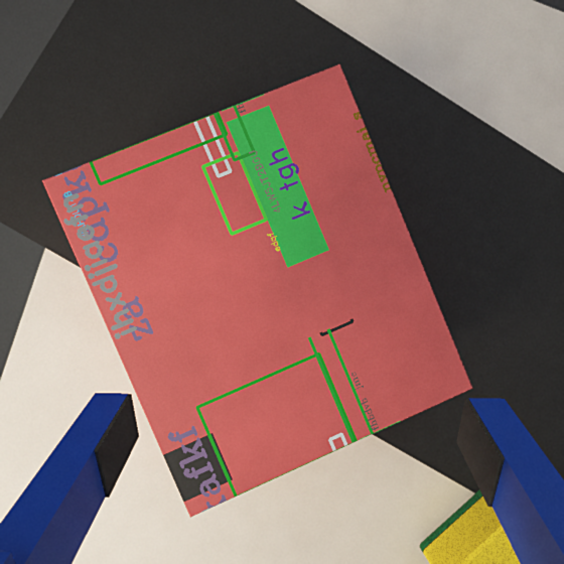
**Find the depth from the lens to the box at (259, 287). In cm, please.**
Roughly 21.1 cm.

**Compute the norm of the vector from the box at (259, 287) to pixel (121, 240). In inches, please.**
Around 2.9 in, point to point.

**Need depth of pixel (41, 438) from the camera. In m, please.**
Estimated at 0.285 m.

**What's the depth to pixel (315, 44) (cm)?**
It's 29.6 cm away.

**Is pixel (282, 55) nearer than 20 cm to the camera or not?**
Nope

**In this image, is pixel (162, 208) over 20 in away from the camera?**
Nope

